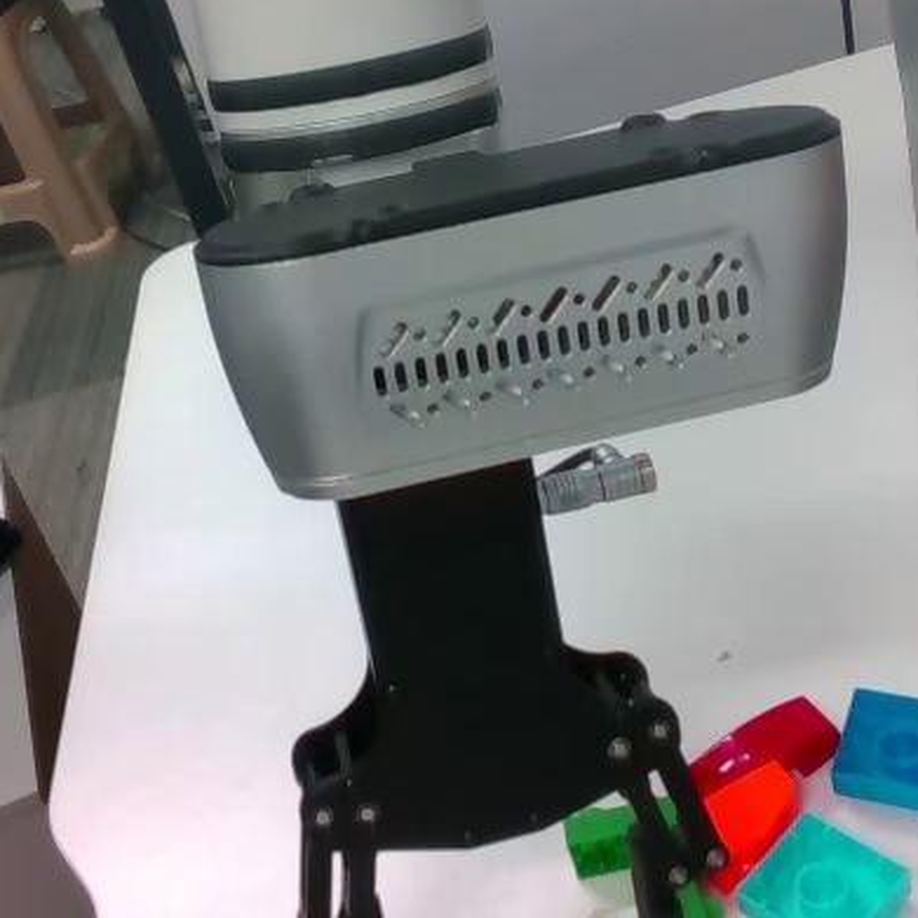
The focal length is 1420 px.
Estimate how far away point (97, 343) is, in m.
2.26
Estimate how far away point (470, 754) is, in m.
0.27
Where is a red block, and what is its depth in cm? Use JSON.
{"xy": [775, 743], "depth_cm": 39.9}
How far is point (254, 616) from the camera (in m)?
0.52
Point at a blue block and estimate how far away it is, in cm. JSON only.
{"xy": [905, 747], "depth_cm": 38.9}
